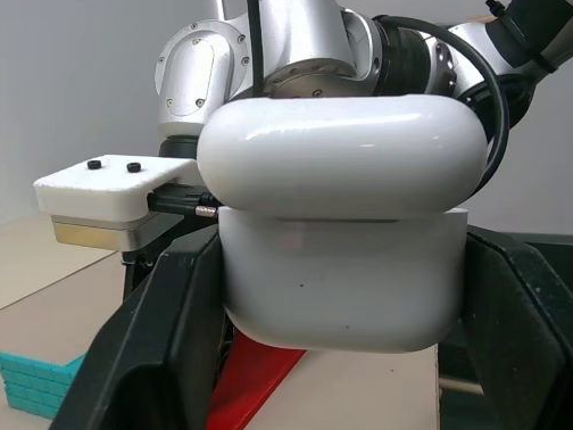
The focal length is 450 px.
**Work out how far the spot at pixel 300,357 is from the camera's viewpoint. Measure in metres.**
About 0.267 metres from the camera.

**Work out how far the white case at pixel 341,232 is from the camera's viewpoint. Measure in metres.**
About 0.084 metres from the camera.

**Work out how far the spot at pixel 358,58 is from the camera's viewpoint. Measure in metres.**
About 0.255 metres from the camera.

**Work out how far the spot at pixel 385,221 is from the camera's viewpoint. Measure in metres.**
About 0.082 metres from the camera.

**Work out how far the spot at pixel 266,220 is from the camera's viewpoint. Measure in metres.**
About 0.085 metres from the camera.

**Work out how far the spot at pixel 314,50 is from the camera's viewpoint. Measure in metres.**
About 0.229 metres from the camera.

